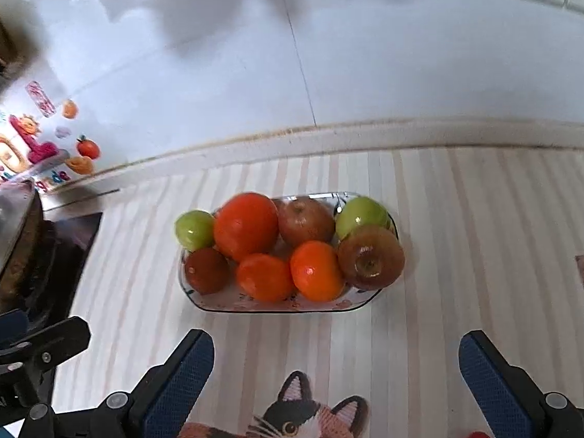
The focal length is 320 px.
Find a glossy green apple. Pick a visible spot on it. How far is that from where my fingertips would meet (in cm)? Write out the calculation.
Where the fingertips would meet: pixel (337, 332), depth ≈ 12.9 cm
Glossy green apple: pixel (361, 211), depth ≈ 33.9 cm
Forward = object depth − fingertip depth = 33.9 − 12.9 = 21.0 cm
Right of the fingertips ≈ 2.8 cm
Down from the fingertips ≈ -7.1 cm
Total distance = √(forward² + right² + down²) = √(21.0² + 2.8² + (-7.1)²) = 22.3 cm
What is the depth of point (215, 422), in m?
0.298
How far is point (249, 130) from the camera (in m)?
0.465
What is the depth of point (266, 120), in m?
0.449
